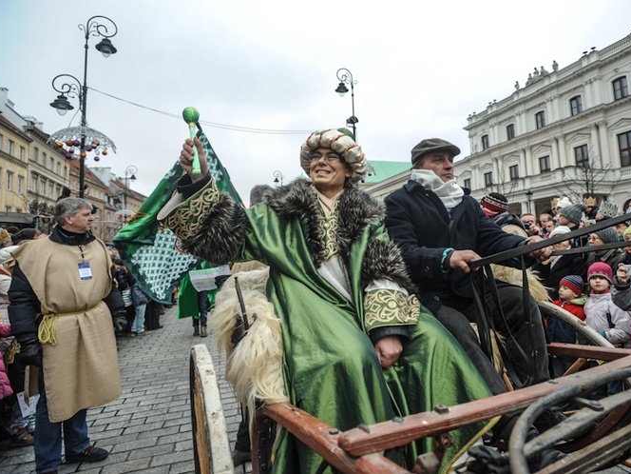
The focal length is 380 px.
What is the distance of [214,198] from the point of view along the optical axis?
203 cm

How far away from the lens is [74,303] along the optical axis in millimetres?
2949

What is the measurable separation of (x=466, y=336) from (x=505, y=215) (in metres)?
2.56

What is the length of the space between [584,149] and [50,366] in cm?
3693

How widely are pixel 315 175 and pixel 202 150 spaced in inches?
25.3

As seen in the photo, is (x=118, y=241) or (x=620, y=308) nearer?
(x=118, y=241)

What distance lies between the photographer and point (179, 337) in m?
7.85

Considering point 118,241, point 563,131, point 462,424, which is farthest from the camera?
point 563,131

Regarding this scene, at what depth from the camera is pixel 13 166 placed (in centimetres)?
3576

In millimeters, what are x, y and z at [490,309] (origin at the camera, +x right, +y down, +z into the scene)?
(975, 404, 2140)

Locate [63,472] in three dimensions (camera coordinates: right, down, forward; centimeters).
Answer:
(-193, 180, 292)

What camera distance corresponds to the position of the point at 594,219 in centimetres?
718

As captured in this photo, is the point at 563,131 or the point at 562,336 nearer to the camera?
the point at 562,336

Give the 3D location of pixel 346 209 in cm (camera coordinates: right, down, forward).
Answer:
(17, -15, 215)

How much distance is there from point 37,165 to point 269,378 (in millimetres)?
49608

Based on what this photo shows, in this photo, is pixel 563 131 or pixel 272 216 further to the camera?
pixel 563 131

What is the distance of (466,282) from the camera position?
7.27 feet

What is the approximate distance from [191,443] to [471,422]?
9.82 ft

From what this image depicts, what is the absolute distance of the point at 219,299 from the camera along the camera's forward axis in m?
2.04

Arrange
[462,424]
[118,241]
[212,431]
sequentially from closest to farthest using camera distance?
[462,424], [212,431], [118,241]

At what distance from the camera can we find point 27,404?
126 inches

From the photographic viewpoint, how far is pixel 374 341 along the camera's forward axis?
5.84ft

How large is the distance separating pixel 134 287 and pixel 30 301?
5.45 meters
